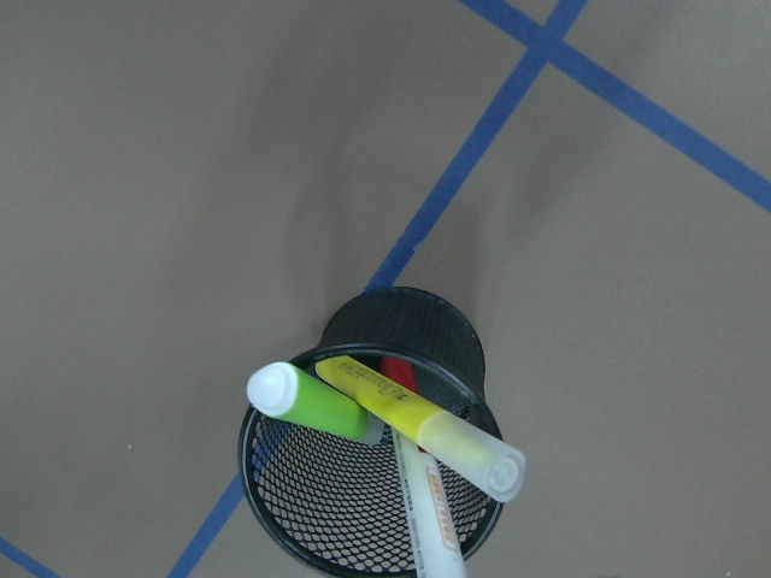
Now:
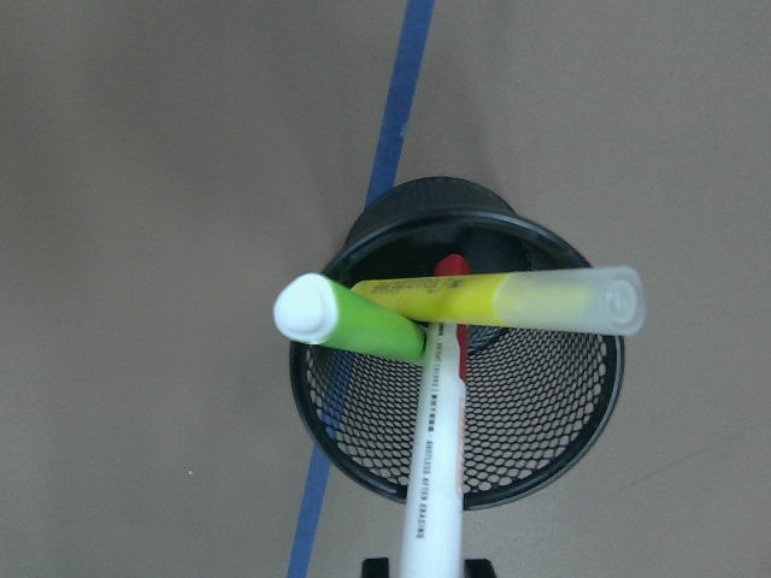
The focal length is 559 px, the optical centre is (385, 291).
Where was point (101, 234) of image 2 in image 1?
[142, 226]
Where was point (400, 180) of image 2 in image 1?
[399, 283]
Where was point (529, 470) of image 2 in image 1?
[398, 567]
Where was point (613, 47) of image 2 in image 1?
[605, 251]
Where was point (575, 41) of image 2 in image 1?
[577, 234]
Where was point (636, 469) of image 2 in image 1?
out of view
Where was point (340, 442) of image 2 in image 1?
[260, 486]
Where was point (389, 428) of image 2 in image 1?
[306, 486]
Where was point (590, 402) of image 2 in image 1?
[465, 534]
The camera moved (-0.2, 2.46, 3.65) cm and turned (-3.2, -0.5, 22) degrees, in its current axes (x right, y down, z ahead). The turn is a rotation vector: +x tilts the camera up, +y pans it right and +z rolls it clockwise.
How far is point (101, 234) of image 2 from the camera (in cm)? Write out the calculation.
In image 1: (142, 226)
Lens distortion: small
With the camera's turn undone = (142, 226) rotated by (3.2, 0.5, -22) degrees = (134, 290)
Shift in y = 290 - 234 = 56 px
Pixels from centre = 290 - 291 = -1 px
Depth = (focal length * move down - pixels from centre * move ahead) / shift = (559 * 2.46 - (-1) * 3.65) / 56 = (1375.14 - (-3.65)) / 56 = 1378.79 / 56 = 24.6 cm
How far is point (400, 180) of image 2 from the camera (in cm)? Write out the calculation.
In image 1: (399, 283)
Lens distortion: small
With the camera's turn undone = (399, 283) rotated by (3.2, 0.5, -22) degrees = (394, 247)
Shift in y = 247 - 180 = 67 px
Pixels from centre = 247 - 291 = -44 px
Depth = (focal length * move down - pixels from centre * move ahead) / shift = (559 * 2.46 - (-44) * 3.65) / 67 = (1375.14 - (-160.6)) / 67 = 1535.74 / 67 = 22.9 cm
